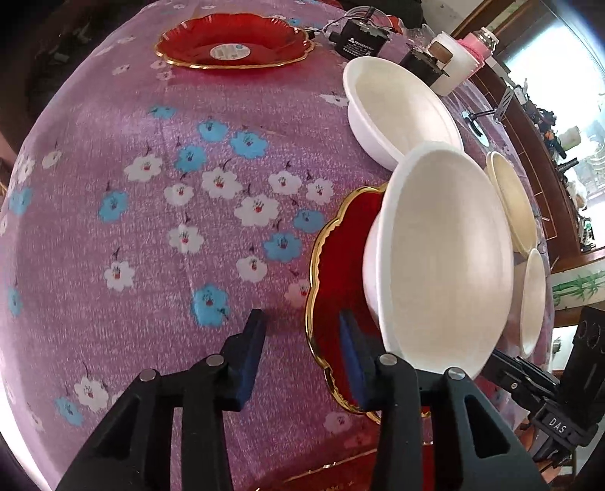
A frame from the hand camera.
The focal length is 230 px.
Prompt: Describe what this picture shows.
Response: A black two-fingered gripper reaches over a table with a flowered cloth, where white bowls and red gold-edged plates are laid out.

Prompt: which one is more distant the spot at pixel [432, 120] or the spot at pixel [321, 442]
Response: the spot at pixel [432, 120]

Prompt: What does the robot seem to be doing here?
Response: It seems to be sorting or stacking bowls and plates on a table.

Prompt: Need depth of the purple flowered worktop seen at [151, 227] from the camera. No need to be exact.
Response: about 12 centimetres

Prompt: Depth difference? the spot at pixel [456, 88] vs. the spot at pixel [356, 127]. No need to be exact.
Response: about 17 centimetres

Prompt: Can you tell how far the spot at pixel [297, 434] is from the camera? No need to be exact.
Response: about 11 centimetres

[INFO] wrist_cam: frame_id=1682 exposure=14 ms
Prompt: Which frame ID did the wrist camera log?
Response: The wrist camera logged frame ID 1682.

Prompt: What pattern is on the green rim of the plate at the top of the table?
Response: That plate's rim isn't green; it is red with a wavy gold edge.

